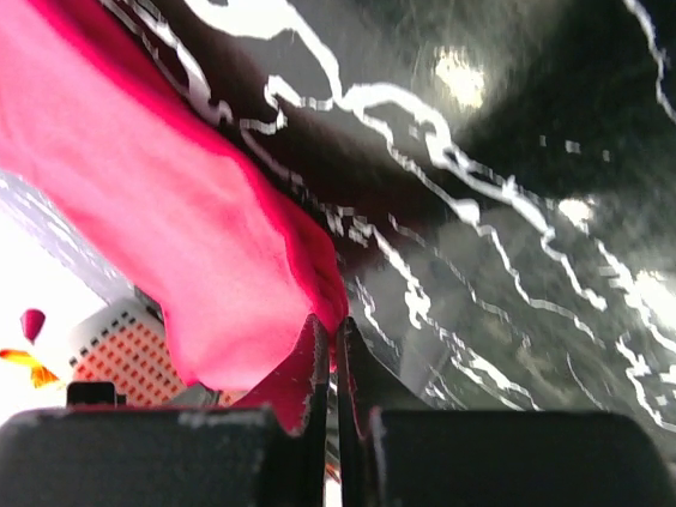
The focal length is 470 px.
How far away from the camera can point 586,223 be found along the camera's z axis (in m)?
0.101

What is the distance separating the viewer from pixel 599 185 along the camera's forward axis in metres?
0.092

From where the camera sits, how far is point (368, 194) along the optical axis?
0.138 metres

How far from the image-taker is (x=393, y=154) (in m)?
0.120

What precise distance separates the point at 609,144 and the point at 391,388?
0.060m

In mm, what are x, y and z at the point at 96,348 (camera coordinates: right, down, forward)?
(-249, 98, 479)

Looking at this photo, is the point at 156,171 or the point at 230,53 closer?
the point at 230,53

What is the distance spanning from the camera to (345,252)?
17.0cm

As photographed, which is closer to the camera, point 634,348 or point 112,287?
point 634,348

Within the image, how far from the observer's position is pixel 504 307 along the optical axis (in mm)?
139

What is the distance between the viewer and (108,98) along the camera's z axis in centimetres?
15.1

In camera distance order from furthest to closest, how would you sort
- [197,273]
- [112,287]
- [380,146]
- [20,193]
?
1. [112,287]
2. [20,193]
3. [197,273]
4. [380,146]

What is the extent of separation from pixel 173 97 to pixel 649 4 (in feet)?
0.431

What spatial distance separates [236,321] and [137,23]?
0.124 meters

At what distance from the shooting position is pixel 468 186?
113 millimetres

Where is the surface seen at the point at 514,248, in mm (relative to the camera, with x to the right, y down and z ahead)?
(45, -1, 119)

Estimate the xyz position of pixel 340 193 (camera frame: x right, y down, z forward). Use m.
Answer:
(0.001, -0.018, 0.146)

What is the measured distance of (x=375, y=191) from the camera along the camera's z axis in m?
0.135

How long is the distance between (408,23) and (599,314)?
0.084 metres

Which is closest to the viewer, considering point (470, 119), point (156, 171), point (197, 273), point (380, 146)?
point (470, 119)

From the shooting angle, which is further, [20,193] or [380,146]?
[20,193]

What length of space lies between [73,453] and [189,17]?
0.125 metres

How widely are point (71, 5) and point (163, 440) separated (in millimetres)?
158
